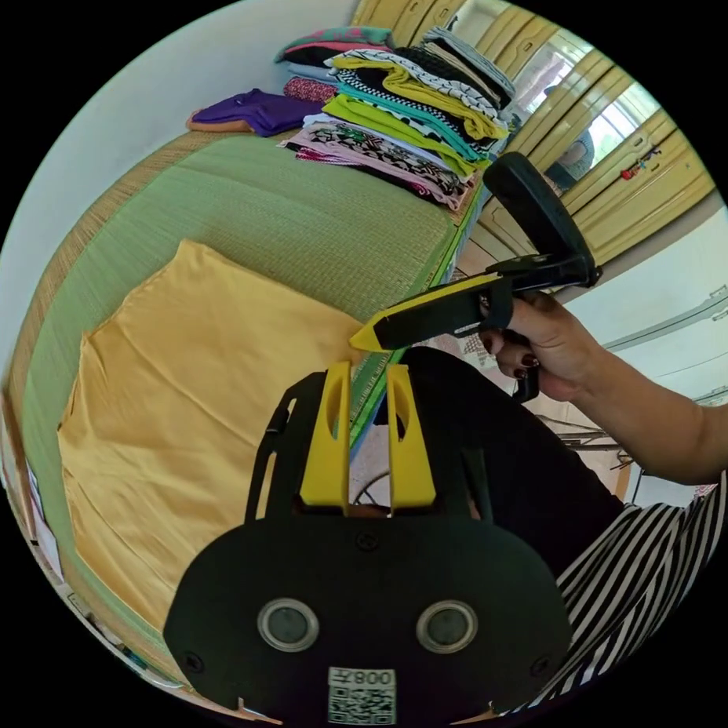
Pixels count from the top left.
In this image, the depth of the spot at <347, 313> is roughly 46 cm.
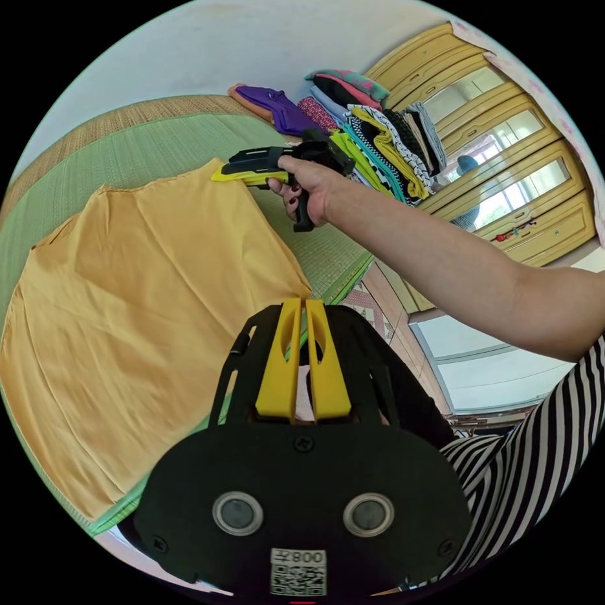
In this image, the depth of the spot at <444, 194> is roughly 135 cm.
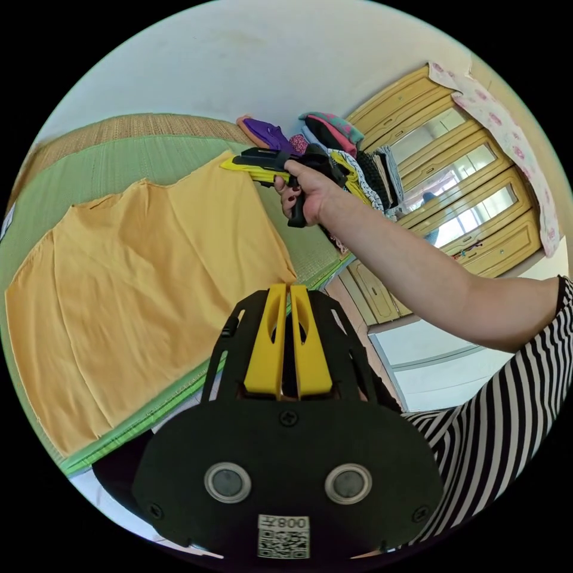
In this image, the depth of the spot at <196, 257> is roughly 45 cm.
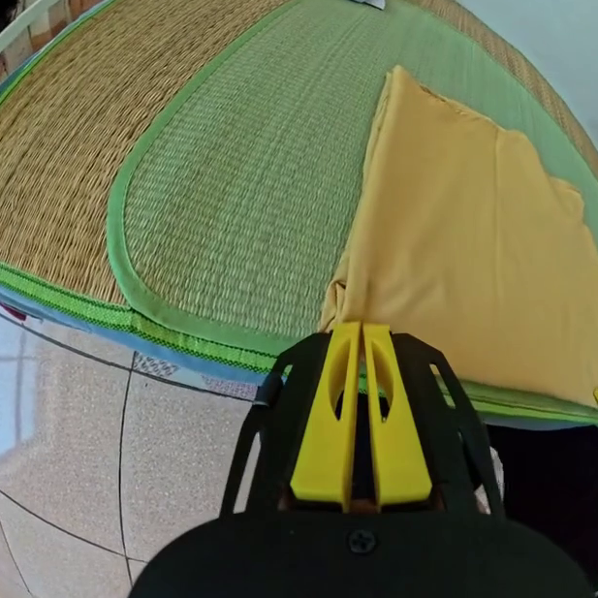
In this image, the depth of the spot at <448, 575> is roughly 3 cm.
